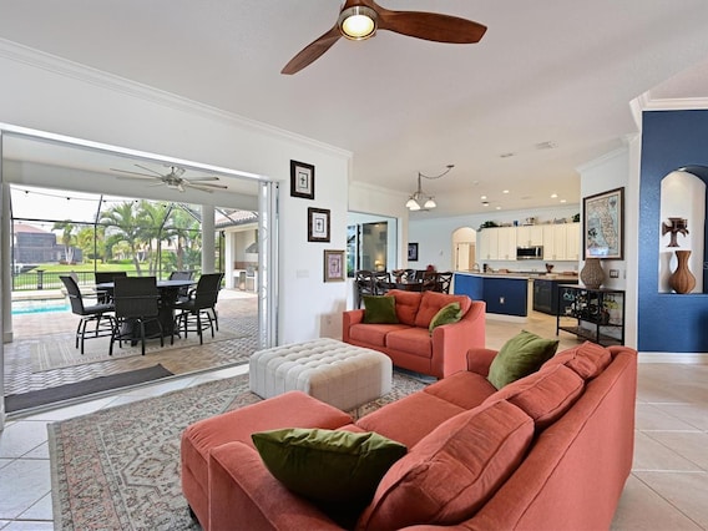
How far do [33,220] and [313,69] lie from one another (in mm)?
6150

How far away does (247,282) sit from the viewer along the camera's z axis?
11.3 metres

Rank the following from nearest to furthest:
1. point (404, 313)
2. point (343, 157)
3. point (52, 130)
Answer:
point (52, 130) < point (404, 313) < point (343, 157)

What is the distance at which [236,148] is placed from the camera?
12.1ft

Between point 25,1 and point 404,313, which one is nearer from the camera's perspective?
point 25,1

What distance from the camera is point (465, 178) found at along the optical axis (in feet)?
20.7

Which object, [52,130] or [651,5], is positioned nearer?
[651,5]

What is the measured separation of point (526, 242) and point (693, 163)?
5.51 metres

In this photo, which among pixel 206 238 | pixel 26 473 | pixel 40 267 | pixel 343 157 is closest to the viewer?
pixel 26 473

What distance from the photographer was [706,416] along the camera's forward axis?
8.85ft

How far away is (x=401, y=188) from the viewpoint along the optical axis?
7.38 m

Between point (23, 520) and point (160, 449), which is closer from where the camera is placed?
point (23, 520)

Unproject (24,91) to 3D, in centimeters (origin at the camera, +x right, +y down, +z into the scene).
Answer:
(-248, -131, 247)

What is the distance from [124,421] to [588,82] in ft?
15.4

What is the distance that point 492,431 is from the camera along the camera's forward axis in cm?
87

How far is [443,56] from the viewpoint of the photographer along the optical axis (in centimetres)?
252

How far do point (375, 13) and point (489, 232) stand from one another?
9.48 meters

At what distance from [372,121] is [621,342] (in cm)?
429

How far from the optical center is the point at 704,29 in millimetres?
2279

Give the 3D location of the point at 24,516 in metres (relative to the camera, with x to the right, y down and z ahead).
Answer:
(-1.60, 1.22, 1.59)

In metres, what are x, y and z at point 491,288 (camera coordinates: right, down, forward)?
(3.06, 0.52, 7.44)

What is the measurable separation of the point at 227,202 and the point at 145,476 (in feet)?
20.7

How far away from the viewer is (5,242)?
3.76 meters
